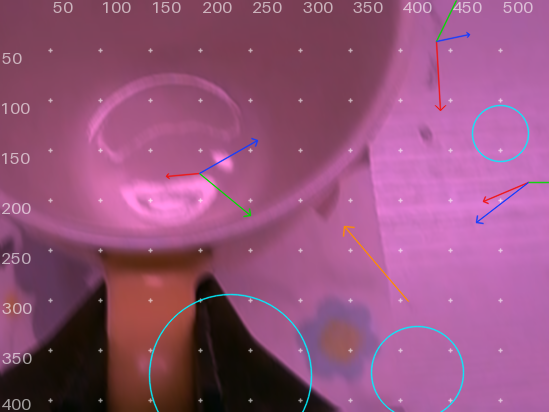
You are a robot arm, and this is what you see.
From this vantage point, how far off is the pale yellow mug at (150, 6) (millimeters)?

163mm

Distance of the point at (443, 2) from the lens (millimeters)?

266mm

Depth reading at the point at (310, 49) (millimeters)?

152mm

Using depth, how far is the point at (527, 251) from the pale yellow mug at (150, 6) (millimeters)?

152mm

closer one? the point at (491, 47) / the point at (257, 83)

the point at (257, 83)

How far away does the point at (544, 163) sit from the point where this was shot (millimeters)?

255mm

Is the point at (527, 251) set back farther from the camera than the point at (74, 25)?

yep

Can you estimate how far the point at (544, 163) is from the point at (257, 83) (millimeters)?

126mm

